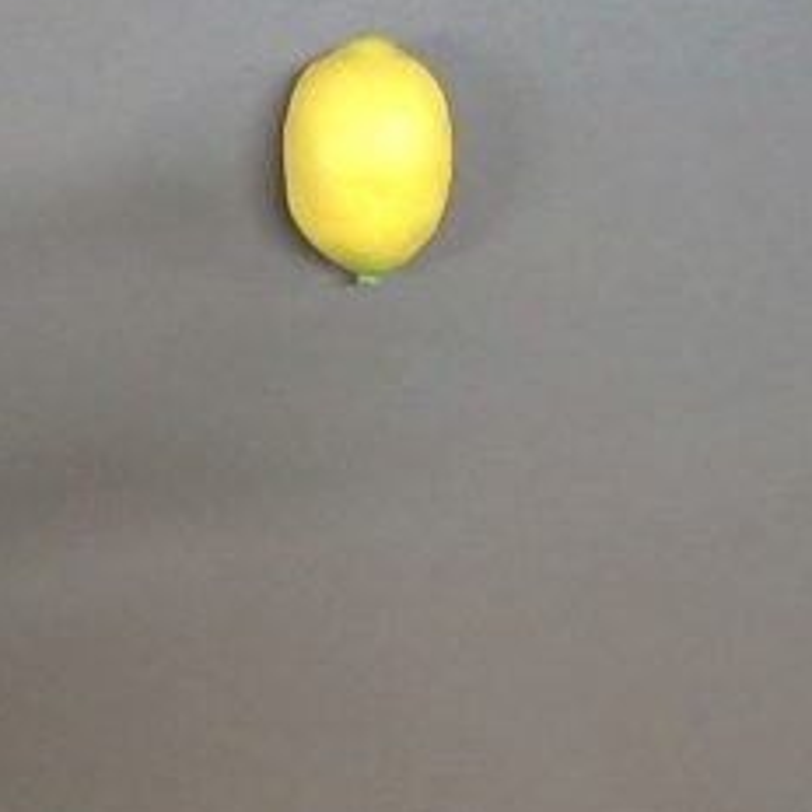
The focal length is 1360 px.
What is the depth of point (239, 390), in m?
0.573
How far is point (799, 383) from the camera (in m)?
0.568
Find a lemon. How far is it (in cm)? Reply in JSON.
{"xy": [369, 117], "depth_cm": 49.0}
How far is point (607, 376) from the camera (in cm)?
56.9
